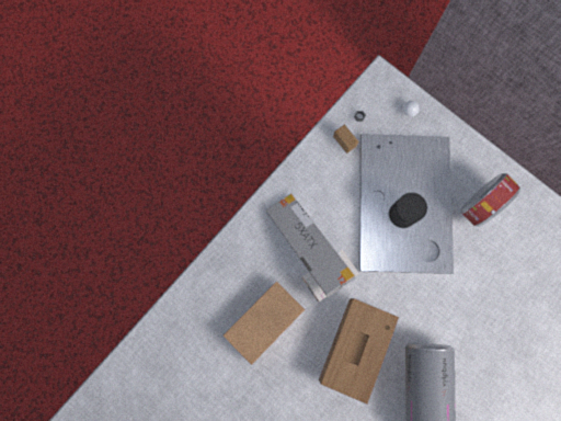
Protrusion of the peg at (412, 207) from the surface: 0.06 meters
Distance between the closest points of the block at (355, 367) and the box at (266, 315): 0.06 meters
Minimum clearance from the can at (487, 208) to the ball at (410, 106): 0.15 meters
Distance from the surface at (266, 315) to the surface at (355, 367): 0.14 meters
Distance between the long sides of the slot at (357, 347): 0.02 meters
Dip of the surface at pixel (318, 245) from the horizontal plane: 21°
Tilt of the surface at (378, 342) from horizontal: 0°
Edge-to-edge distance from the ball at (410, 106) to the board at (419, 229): 0.03 meters
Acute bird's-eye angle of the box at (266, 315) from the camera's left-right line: 45°
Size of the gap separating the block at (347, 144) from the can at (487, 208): 0.18 meters
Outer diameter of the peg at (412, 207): 0.04 meters
